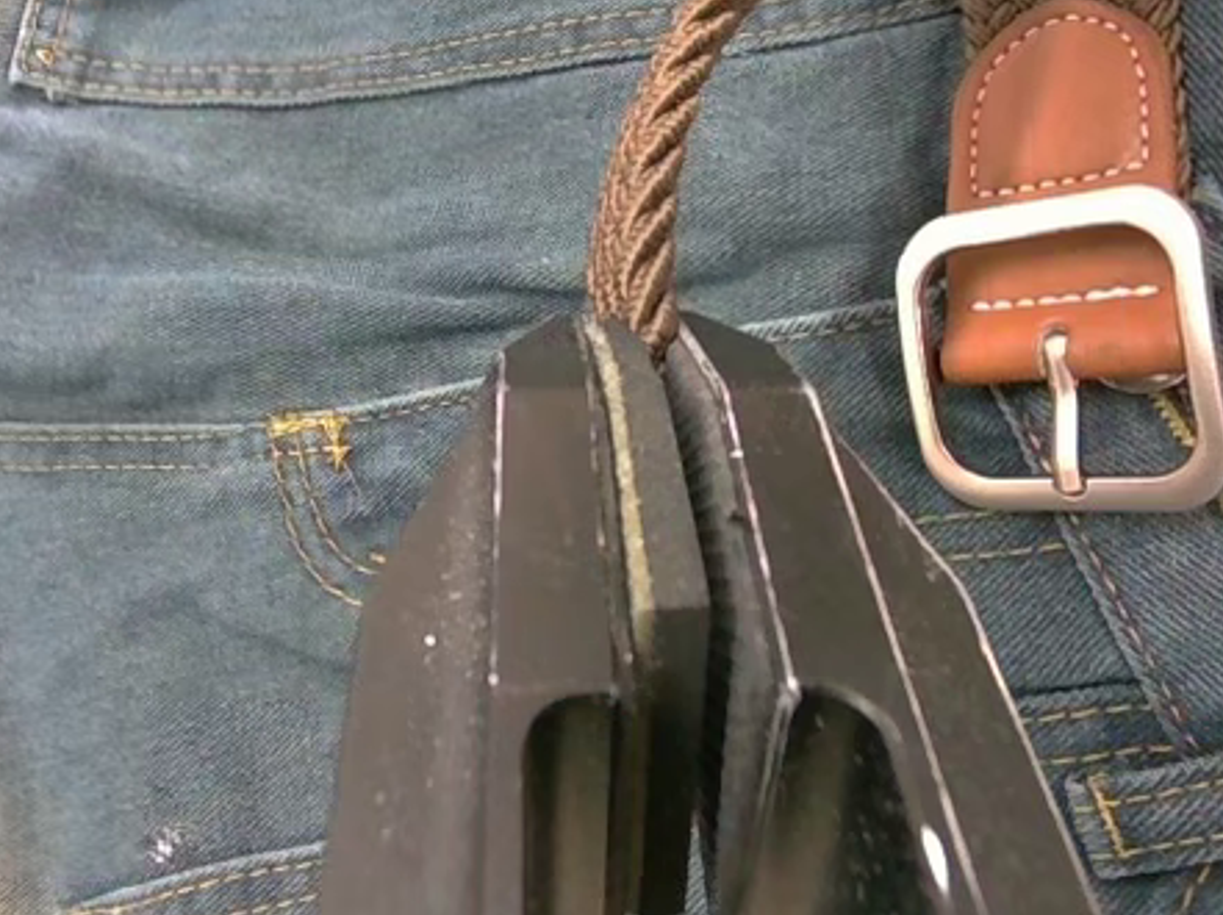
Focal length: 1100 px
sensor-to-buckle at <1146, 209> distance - 13.7 cm
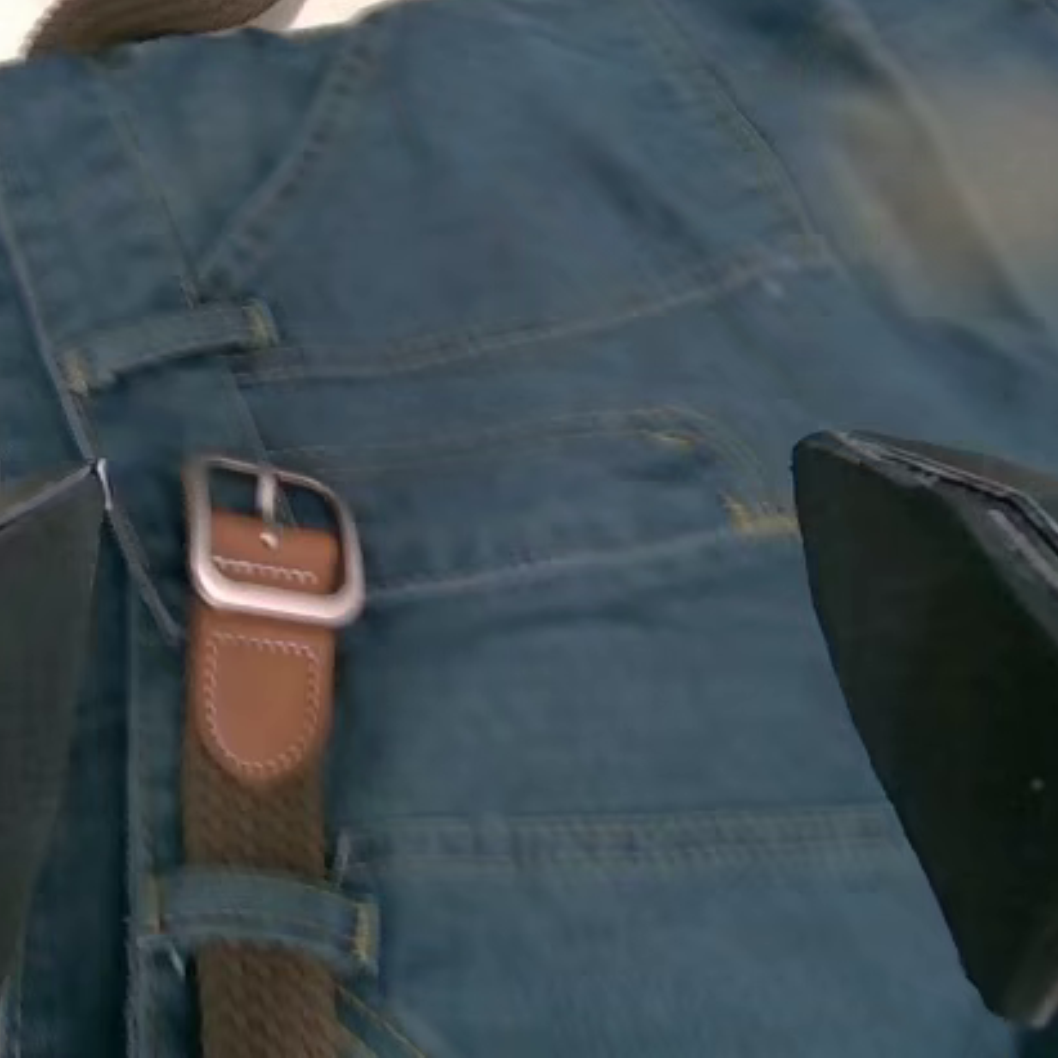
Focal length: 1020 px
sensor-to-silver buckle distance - 21.4 cm
